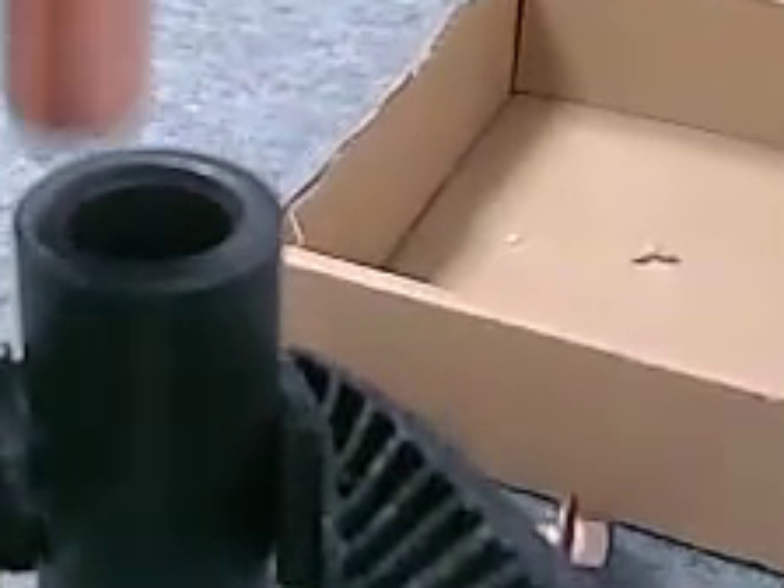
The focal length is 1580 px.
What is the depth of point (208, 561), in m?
0.12
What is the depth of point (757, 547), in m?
0.28
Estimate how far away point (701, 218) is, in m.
0.38
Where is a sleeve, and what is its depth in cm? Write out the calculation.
Pixel: (145, 274)
Opposite edges: (29, 409), (278, 409)
Apparent size = 278 − 29 = 249 px
Real size ≈ 1.9 cm
Distance from the camera = focal length × real size ÷ apparent size = 1580 × 1.9 ÷ 249 = 12.1 cm
